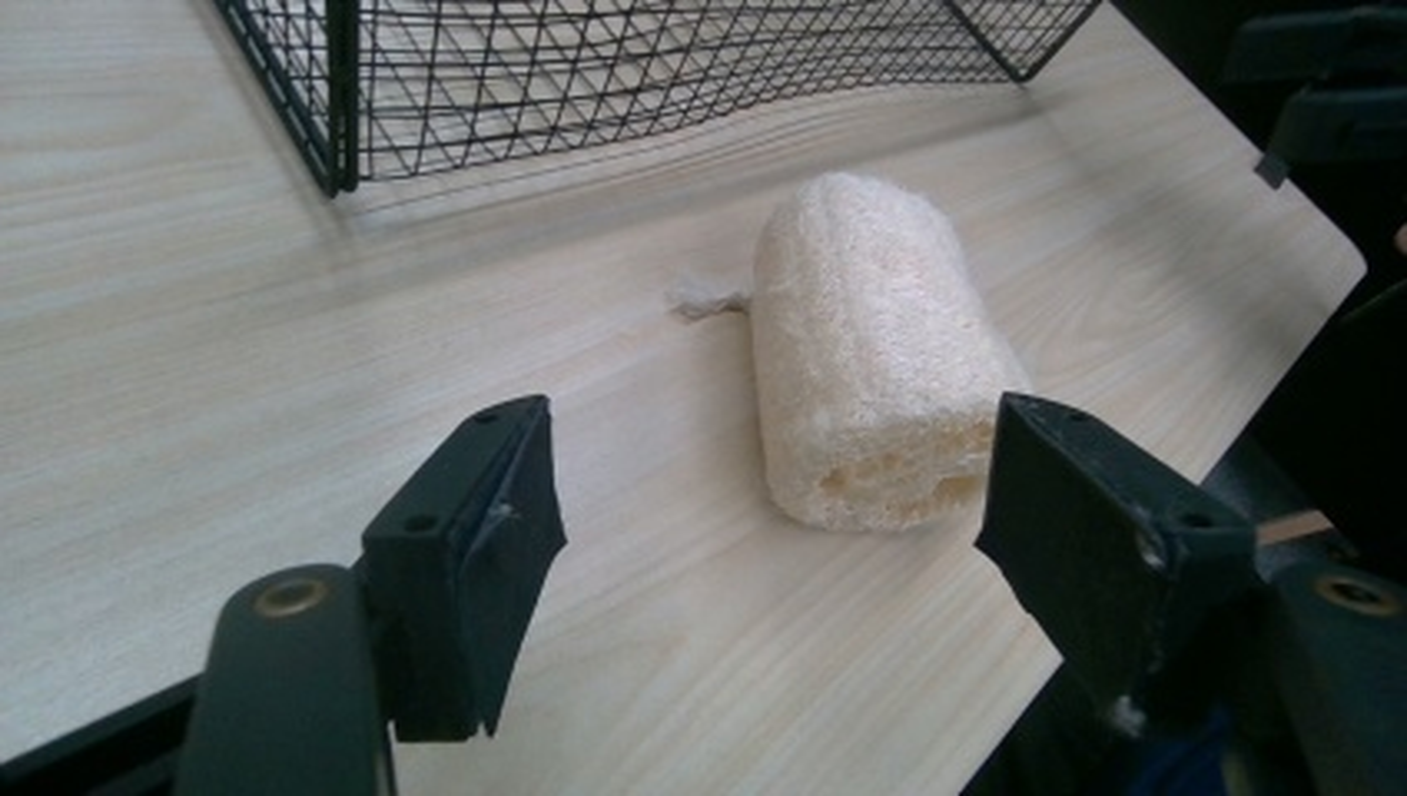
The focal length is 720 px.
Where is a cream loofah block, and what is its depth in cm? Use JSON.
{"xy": [881, 353], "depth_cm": 15.6}
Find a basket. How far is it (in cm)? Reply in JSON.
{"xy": [416, 87], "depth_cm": 21.5}
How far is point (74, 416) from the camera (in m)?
0.138
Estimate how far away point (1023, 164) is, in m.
0.347
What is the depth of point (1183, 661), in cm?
6.8
